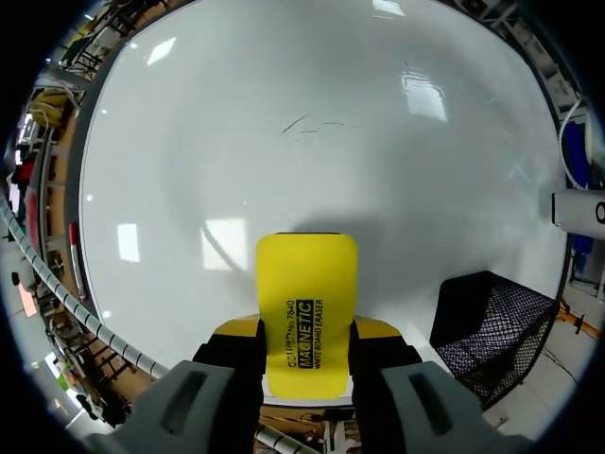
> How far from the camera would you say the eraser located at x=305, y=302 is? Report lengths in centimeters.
That's 8.6cm.
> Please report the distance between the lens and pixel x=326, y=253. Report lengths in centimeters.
It's 8.7cm away.
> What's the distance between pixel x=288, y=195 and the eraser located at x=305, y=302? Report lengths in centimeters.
Estimated: 7.7cm.
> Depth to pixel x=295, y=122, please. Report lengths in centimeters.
I'd say 13.1cm.
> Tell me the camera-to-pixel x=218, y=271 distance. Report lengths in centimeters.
Somewhere near 14.5cm.
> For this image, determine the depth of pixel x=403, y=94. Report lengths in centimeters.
12.4cm from the camera.
